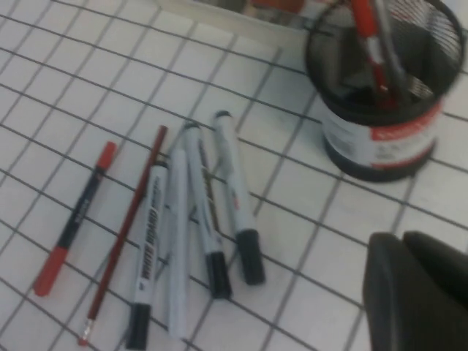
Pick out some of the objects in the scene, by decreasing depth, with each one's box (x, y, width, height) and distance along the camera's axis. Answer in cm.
1. white pen: [168, 148, 21, 191]; 35.5 cm
2. red and black pen: [34, 142, 82, 154]; 35.5 cm
3. white pen: [214, 111, 51, 174]; 33.7 cm
4. white pen: [126, 161, 42, 189]; 32.2 cm
5. white pen: [184, 124, 48, 174]; 32.0 cm
6. black mesh pen holder: [305, 0, 160, 182]; 29.4 cm

